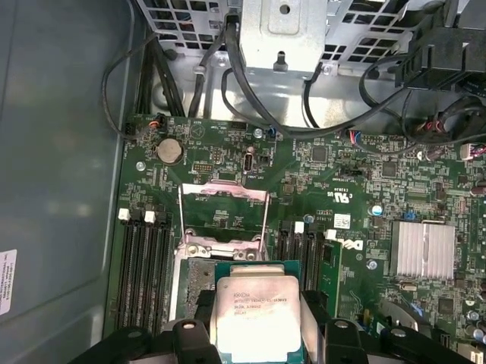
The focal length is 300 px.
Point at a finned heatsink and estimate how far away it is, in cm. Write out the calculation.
Pixel: (422, 246)
Endpoints: (392, 248), (453, 252)
Span in pixels = sqrt((453 - 392)**2 + (252 - 248)**2) = 61 px
Real span ~ 4.6 cm
Distance from the camera = focal length * real span / span in pixels = 300 * 4.6 / 61 = 22.6 cm
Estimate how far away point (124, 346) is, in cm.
9.7
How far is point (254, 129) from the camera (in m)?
0.25
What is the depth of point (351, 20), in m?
0.20
